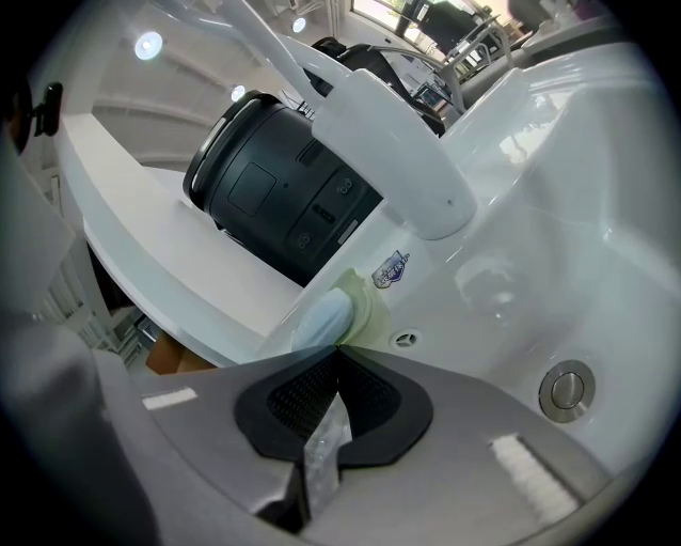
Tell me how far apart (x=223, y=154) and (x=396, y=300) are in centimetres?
66.9

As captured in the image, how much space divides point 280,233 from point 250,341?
1.121ft

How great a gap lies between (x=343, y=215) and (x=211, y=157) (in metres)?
0.492

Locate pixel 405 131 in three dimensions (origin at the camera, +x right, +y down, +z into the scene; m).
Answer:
(0.035, -0.076, 0.067)

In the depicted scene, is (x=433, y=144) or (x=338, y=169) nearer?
(x=433, y=144)

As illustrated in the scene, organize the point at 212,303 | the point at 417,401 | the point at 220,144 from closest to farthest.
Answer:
the point at 417,401 → the point at 212,303 → the point at 220,144

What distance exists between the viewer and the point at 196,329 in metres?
0.332

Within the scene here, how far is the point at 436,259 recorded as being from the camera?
10.1 cm

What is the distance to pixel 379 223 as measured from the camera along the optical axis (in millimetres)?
164

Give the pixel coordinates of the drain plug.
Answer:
[564,390]

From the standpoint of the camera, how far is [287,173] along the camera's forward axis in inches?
17.76

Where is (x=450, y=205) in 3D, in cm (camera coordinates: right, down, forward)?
(6.8, -4.1, 8.4)

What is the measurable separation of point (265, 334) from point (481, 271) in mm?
385

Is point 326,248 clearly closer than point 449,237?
No

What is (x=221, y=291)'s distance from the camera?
325 mm

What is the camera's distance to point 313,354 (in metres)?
0.094

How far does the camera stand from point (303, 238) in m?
0.524

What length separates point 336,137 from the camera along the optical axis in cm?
7.6
